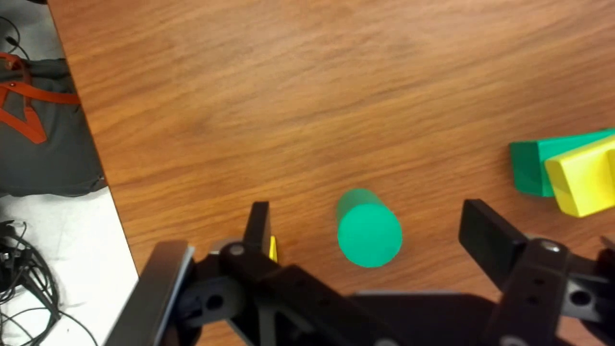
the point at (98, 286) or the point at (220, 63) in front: point at (220, 63)
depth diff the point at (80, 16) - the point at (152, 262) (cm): 13.0
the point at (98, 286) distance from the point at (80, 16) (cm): 105.3
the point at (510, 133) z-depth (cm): 21.4
